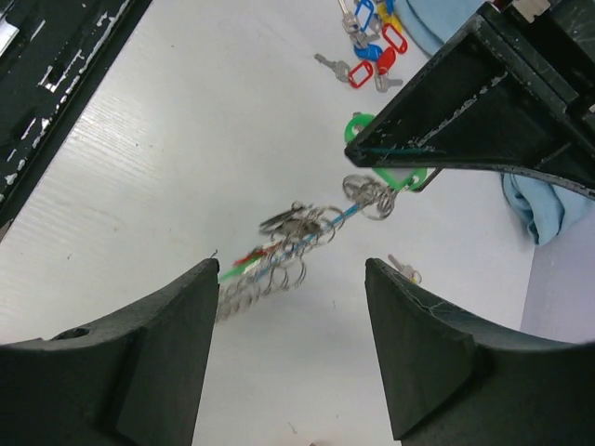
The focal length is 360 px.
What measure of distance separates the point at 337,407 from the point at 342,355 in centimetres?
5.8

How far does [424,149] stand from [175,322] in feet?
0.44

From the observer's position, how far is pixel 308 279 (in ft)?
1.31

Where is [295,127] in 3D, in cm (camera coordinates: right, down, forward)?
(-0.2, -10.7, 40.4)

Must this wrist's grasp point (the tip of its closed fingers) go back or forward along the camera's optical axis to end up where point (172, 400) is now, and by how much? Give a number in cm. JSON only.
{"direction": "back", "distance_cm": 5.8}

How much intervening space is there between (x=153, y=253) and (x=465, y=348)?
0.30 meters

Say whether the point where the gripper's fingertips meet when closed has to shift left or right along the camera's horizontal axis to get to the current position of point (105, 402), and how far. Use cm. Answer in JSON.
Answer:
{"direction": "left", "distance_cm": 3.1}

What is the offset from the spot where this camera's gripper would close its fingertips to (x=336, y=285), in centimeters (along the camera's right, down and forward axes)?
(4.7, 5.4, 27.0)

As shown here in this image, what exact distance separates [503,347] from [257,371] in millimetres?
336

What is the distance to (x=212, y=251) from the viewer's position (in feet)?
1.14

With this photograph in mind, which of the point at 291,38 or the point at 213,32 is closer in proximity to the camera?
the point at 213,32

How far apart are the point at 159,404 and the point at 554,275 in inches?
28.84

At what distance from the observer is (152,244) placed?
0.32 m

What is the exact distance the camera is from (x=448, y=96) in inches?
6.02

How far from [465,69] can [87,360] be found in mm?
158

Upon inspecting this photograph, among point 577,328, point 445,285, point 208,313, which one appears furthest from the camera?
point 577,328

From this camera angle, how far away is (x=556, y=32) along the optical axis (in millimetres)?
117

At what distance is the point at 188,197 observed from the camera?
1.108 ft

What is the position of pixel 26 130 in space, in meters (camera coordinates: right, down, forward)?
(-0.208, -0.072, 0.275)

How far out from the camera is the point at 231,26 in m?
0.37

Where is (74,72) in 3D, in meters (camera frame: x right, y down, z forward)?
(-0.182, -0.125, 0.294)

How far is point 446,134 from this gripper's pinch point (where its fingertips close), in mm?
90

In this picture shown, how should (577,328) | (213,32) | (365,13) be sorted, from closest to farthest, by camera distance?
(213,32) → (365,13) → (577,328)

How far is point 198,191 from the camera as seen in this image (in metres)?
0.34

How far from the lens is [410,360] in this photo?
9.3cm

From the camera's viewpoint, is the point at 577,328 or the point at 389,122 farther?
the point at 577,328

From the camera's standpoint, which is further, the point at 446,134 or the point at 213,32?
the point at 213,32
